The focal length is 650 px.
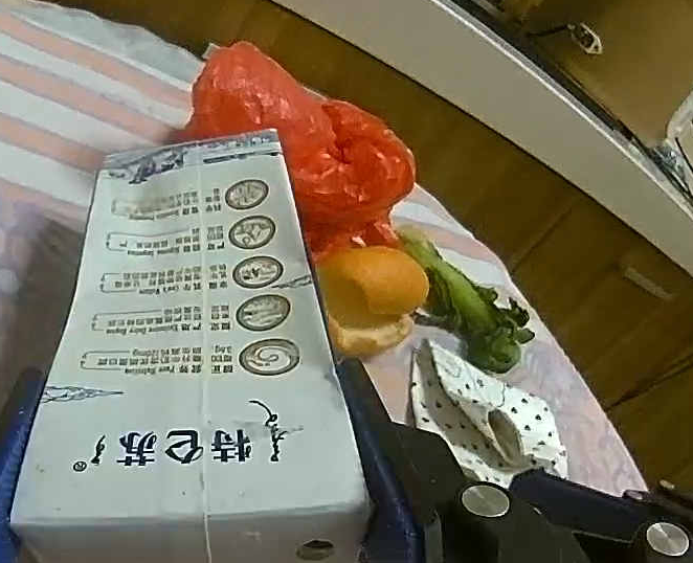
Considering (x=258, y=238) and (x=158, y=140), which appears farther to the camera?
(x=158, y=140)

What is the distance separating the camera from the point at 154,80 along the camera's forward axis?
0.29m

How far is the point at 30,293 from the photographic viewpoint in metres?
0.17

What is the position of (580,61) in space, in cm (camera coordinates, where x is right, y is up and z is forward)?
(29.5, 25.3, 71.2)

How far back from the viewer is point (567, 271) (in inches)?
24.71

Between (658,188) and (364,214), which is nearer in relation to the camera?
(364,214)

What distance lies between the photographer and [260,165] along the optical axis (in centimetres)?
16.7

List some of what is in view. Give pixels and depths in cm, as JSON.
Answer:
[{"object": "white-and-blue carton", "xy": [196, 365], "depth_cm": 11.3}]

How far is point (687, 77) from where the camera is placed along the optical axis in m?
0.70

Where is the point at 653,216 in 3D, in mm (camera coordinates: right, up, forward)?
(310, 56, 586)

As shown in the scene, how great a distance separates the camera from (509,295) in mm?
400

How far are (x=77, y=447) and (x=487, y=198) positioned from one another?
458 mm

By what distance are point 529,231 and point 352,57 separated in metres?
0.26

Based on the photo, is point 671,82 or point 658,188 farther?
point 671,82

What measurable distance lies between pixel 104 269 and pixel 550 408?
27.4 cm

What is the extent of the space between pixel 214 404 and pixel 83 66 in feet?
0.70

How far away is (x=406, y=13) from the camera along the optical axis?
0.36 m

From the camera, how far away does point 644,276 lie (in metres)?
0.68
